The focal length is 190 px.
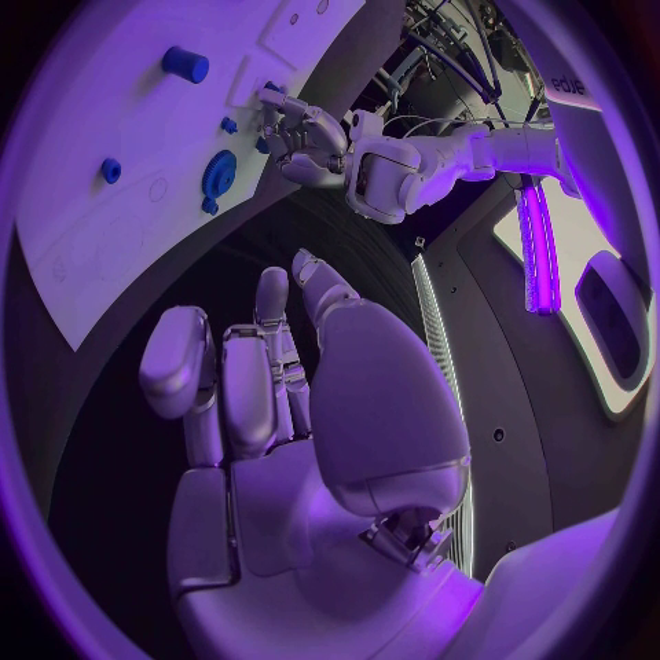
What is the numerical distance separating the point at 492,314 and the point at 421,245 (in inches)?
83.14

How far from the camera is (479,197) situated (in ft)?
6.667

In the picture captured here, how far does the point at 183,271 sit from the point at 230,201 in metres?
0.139

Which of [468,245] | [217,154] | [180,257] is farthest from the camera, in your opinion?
[468,245]

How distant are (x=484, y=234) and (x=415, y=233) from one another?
139.6cm

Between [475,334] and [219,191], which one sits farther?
[475,334]

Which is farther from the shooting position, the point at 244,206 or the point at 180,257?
the point at 244,206

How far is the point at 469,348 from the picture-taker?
1.431 meters

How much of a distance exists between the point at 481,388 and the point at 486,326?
500 millimetres

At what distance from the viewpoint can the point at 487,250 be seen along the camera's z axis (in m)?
1.649

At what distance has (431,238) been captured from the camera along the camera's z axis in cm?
290.8

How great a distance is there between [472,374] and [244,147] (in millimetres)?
1853

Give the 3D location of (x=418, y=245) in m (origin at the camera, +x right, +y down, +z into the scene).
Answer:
(1.763, -1.278, 3.112)

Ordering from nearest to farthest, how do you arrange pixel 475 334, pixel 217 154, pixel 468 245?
pixel 217 154
pixel 475 334
pixel 468 245

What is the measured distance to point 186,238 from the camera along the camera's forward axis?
9.62 inches

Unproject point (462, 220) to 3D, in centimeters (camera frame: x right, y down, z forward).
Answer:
(213.3, -136.0, 222.9)

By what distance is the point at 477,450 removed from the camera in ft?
3.260

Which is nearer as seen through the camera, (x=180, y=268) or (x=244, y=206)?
(x=180, y=268)

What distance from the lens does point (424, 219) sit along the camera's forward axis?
2.798 m

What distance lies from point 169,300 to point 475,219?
10.750 ft

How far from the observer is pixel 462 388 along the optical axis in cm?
133.0

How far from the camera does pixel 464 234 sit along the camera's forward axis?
2.102 m

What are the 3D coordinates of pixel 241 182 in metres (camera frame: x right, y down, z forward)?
(-0.153, -0.216, 0.278)
